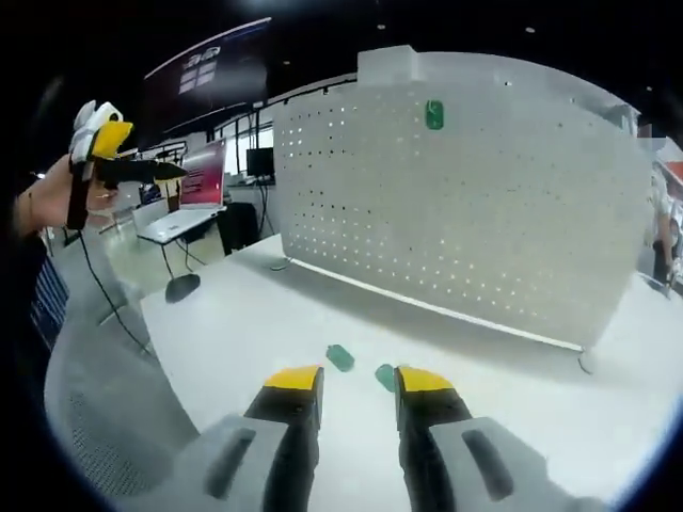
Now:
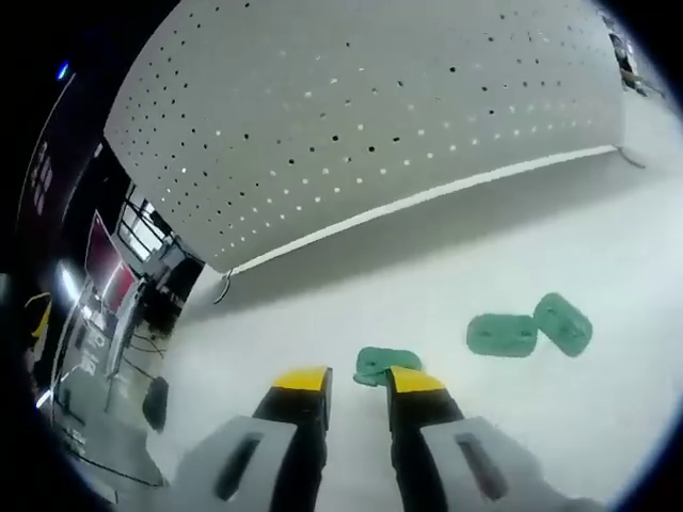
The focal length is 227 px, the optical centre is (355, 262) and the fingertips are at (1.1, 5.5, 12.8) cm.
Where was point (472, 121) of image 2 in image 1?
[482, 286]
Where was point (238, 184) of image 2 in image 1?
[334, 214]
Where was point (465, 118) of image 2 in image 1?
[478, 282]
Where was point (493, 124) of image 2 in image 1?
[494, 295]
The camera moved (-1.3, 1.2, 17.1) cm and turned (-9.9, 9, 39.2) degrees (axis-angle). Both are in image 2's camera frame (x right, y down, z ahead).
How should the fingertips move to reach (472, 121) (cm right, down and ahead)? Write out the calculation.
Match in image 1: (482, 286)
Lens distortion: too large to triangulate
Depth by eye ~ 16.4 cm
Right of the camera ~ 11.2 cm
Down from the camera ~ -13.5 cm
From the fingertips = (right, down, depth) - fingertips = (11.2, -13.5, 16.4) - (1.1, 5.5, 12.8) = (10.1, -19.0, 3.6) cm
Between the fingers? no
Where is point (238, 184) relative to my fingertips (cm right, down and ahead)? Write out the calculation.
Match in image 1: (334, 214)
Lens distortion: too large to triangulate
Depth by eye ~ 22.6 cm
Right of the camera ~ -13.5 cm
Down from the camera ~ -9.1 cm
From the fingertips = (right, down, depth) - fingertips = (-13.5, -9.1, 22.6) - (1.1, 5.5, 12.8) = (-14.6, -14.6, 9.8) cm
Between the fingers? no
